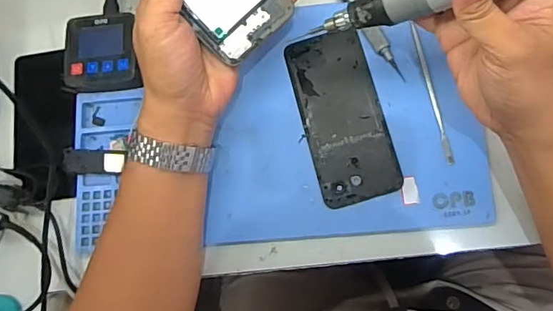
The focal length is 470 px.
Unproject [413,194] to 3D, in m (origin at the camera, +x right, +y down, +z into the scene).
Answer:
(0.123, 0.035, 0.414)

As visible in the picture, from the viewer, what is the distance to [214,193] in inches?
17.87

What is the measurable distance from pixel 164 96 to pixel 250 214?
0.468 ft

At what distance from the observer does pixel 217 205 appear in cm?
45.1

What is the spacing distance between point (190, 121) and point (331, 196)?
0.14 m

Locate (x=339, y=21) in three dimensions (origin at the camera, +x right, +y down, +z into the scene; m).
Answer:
(0.046, -0.098, 0.339)

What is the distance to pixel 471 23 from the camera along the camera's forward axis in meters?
0.27

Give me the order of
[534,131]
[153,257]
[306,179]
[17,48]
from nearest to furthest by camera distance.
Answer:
[534,131] → [153,257] → [306,179] → [17,48]

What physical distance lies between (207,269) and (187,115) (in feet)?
0.51

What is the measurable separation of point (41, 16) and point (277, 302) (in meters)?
0.43

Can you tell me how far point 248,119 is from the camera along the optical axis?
0.46 metres

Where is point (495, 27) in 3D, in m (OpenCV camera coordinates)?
(0.129, -0.075, 0.259)

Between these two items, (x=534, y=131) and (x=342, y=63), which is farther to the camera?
(x=342, y=63)

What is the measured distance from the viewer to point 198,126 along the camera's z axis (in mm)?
382

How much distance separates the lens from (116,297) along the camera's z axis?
387 mm

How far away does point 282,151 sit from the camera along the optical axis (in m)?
0.45

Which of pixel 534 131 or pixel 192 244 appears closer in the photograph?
pixel 534 131

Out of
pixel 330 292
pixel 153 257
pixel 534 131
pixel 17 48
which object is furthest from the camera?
pixel 330 292

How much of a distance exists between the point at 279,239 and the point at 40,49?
314 mm

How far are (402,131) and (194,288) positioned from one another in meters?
0.23

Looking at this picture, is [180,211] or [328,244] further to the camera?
[328,244]

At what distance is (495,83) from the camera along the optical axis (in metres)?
0.27

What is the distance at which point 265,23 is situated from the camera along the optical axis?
1.258 ft
